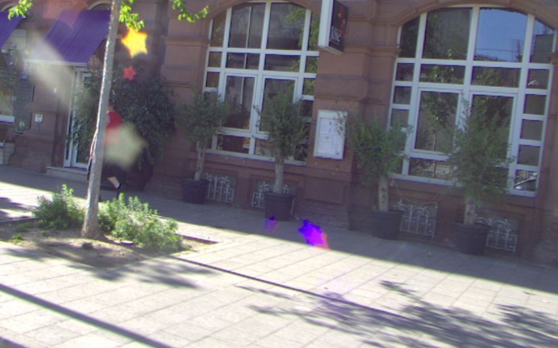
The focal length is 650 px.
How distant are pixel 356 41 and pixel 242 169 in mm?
2988

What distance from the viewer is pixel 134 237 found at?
787 cm

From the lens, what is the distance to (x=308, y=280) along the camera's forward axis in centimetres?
696

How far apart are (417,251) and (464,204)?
4.84 ft

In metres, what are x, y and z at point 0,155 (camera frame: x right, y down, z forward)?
(-6.55, -0.40, 14.62)

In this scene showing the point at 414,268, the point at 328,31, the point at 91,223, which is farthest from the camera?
the point at 328,31

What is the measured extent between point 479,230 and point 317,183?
2690 mm

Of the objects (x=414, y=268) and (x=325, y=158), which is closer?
(x=414, y=268)

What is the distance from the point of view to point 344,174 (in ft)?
36.5

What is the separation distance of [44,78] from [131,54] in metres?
2.41

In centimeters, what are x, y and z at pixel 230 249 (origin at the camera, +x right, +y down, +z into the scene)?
(-61, 90, 800)

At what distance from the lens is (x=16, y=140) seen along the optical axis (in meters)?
14.9

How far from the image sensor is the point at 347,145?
35.9 feet

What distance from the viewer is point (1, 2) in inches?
593

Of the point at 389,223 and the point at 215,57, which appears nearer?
the point at 389,223

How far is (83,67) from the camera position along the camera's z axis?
40.0ft

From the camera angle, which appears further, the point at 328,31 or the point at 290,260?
the point at 328,31

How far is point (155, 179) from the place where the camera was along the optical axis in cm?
1267

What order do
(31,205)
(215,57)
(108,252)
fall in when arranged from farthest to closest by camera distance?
1. (215,57)
2. (31,205)
3. (108,252)

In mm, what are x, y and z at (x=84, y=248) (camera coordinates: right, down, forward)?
(-2186, 805, 7101)

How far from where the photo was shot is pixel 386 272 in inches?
310

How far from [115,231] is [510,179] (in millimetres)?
5852

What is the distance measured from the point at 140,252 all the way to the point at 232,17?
8504 mm
